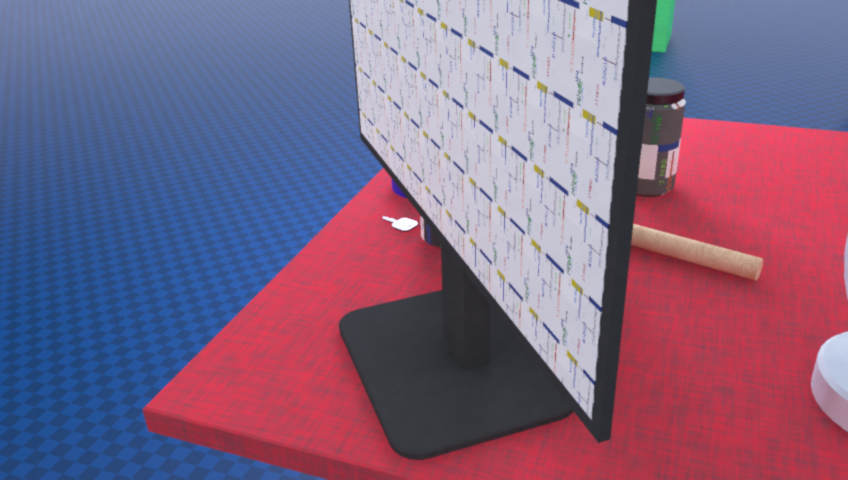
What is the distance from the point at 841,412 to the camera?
25.00 inches

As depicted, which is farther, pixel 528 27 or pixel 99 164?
pixel 99 164

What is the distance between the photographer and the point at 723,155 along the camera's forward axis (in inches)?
44.56

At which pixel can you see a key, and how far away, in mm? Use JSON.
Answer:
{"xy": [402, 224], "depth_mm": 977}

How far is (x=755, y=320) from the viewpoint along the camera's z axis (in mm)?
778

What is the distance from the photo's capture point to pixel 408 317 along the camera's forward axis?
2.586 ft

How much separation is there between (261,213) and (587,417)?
200.1 cm

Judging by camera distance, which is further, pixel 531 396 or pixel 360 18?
pixel 360 18

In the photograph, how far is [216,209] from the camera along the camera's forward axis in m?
2.400

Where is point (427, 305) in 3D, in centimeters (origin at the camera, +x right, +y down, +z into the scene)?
(0.4, 6.8, 80.6)

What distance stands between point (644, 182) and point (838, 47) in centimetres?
320.5

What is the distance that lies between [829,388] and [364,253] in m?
0.506

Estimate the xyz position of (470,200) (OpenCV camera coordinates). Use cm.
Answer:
(3.5, -2.9, 57.8)

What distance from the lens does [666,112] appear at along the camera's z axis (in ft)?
3.152

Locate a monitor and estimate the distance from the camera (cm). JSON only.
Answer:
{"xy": [508, 203], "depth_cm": 51.0}

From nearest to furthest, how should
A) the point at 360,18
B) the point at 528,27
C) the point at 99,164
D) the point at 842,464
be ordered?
the point at 528,27
the point at 842,464
the point at 360,18
the point at 99,164

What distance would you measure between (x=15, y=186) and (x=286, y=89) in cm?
120.4

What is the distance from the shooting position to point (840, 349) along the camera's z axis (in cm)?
67.7

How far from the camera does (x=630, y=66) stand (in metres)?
0.348
